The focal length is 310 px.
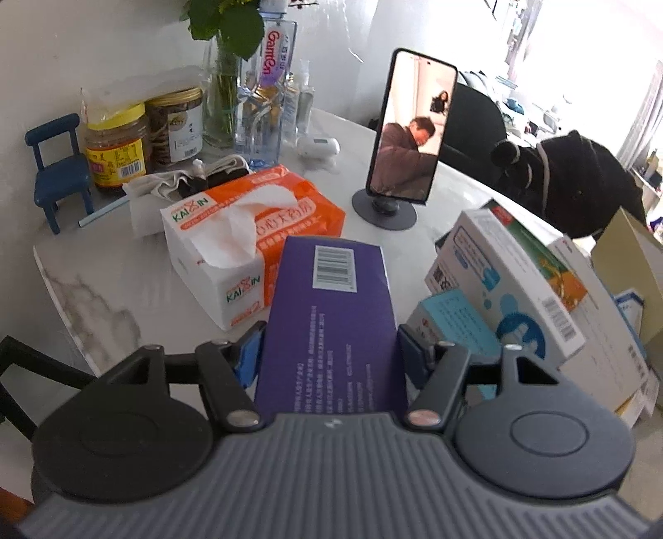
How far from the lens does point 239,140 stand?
0.349 m

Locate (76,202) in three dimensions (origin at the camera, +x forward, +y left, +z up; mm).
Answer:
(274, 312, 67)

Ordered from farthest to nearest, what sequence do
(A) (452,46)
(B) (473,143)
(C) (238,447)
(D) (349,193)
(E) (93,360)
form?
(A) (452,46) → (B) (473,143) → (D) (349,193) → (E) (93,360) → (C) (238,447)

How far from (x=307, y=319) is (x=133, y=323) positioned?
0.171m

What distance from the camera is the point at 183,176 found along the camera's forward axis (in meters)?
0.256

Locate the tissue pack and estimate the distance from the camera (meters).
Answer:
(249, 245), 0.195 meters

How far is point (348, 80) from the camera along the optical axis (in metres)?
0.730

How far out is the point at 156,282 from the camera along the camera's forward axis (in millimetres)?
236

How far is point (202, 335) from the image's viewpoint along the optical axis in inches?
8.49

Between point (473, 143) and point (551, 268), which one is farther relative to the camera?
point (473, 143)

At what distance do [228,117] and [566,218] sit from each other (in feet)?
3.227

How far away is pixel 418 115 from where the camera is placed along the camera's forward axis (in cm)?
27.9

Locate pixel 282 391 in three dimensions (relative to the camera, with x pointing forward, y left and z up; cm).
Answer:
(10.1, 1.8, -4.7)

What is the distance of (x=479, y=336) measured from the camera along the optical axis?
0.170 metres

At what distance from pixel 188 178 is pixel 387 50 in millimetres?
850

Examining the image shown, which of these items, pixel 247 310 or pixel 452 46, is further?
pixel 452 46

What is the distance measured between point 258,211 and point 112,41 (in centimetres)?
29.9

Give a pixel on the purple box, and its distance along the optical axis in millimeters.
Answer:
(332, 328), 126 millimeters

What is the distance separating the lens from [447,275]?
0.228 m
